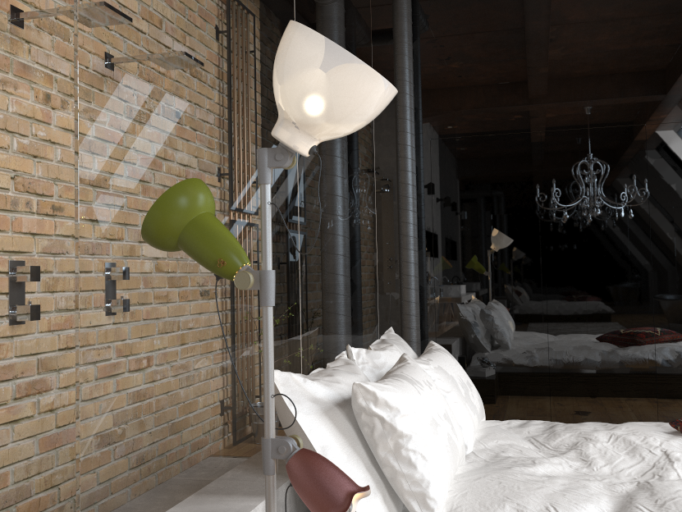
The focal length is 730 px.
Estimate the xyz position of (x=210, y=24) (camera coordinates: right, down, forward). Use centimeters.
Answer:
(-38, -68, 212)

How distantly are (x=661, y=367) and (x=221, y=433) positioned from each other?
11.4ft

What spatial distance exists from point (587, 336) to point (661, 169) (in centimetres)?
118

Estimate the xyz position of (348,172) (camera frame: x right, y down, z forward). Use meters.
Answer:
(0.04, -0.42, 3.62)

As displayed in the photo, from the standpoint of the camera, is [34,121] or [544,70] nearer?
[34,121]

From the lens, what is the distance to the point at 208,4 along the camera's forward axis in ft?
6.92

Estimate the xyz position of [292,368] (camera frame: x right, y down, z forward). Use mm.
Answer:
(-180, 418, 2730)

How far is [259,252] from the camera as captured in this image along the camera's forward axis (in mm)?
2442

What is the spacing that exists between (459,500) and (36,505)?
1805 mm

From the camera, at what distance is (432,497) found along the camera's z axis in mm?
1932

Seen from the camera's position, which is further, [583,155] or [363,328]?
[583,155]

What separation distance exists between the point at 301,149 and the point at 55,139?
1981 millimetres

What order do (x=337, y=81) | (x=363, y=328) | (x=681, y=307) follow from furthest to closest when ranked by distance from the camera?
(x=681, y=307) > (x=363, y=328) > (x=337, y=81)

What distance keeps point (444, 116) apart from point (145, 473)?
3.80m

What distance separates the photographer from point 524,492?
2.07 meters

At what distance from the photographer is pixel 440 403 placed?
2338 mm

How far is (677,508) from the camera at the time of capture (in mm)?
1964

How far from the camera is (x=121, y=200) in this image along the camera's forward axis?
164 centimetres

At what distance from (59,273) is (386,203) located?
2551 mm

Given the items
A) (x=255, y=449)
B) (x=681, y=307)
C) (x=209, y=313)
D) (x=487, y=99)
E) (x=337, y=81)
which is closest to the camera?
(x=337, y=81)

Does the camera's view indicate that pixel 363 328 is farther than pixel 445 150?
No

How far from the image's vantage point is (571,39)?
4806 mm

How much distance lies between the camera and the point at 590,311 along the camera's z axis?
474 cm
